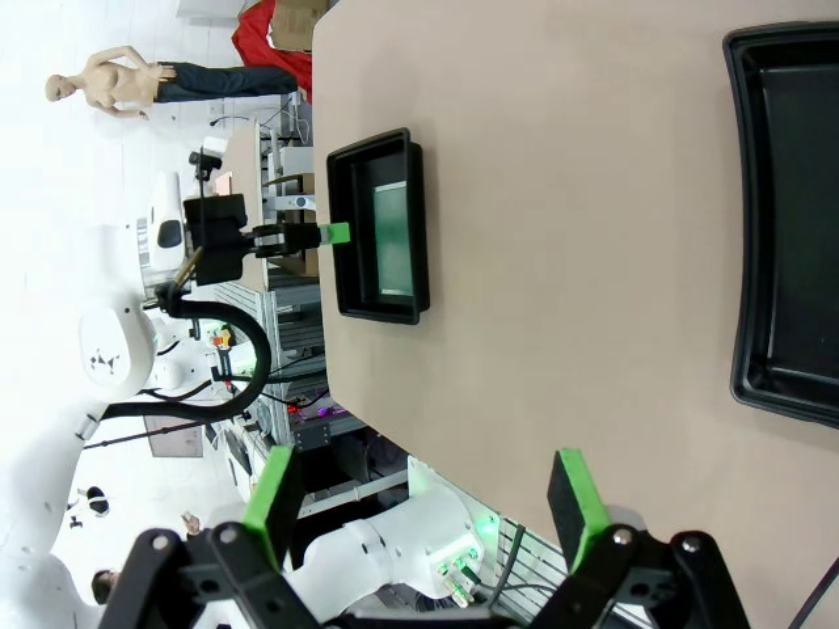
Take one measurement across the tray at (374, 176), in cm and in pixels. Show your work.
Actual size ≈ 19.4 cm
Edges: (373, 138), (383, 321)
Size in pixels = sqrt((383 - 373)^2 + (321 - 138)^2) = 183 px
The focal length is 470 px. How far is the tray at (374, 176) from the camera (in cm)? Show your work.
Depth = focal length * actual size / size in pixels = 470 * 19.4 / 183 = 49.8 cm
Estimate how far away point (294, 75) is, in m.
2.564
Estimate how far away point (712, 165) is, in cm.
21.8
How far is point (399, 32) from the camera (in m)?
0.435
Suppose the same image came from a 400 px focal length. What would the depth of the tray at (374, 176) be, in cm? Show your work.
Depth = focal length * actual size / size in pixels = 400 * 19.4 / 183 = 42.4 cm
